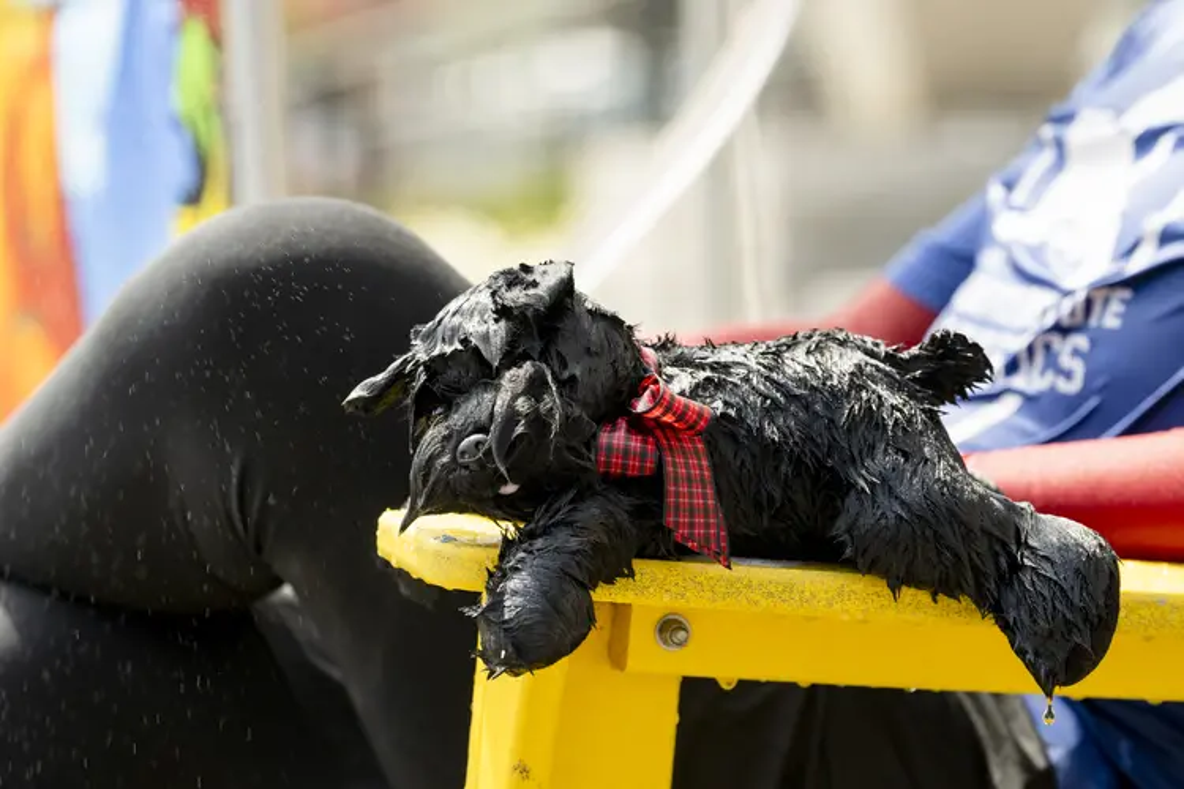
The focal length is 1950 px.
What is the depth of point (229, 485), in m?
0.882
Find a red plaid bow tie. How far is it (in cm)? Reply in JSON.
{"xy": [676, 455], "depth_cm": 71.8}
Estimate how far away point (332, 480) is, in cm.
88.3
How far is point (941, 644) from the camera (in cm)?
75.9
